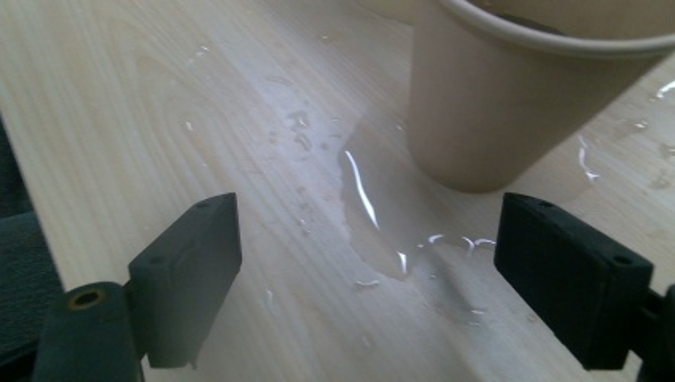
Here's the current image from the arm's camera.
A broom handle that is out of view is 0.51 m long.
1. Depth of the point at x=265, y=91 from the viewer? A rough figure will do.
7 inches.
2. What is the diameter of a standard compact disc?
12 centimetres
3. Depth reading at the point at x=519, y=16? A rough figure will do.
5 inches.
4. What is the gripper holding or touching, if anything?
The gripper isn't holding anything.
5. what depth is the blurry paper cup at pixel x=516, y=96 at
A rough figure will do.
3 inches.
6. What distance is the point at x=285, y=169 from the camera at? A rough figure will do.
6 inches.
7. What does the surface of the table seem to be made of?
Light wood or wood laminate
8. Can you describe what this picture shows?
A robot gripper's two dark fingers are open above a light wood-look table with spilled clear liquid and a beige cup standing in it.
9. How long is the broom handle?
The broom handle is 0.51 m long.
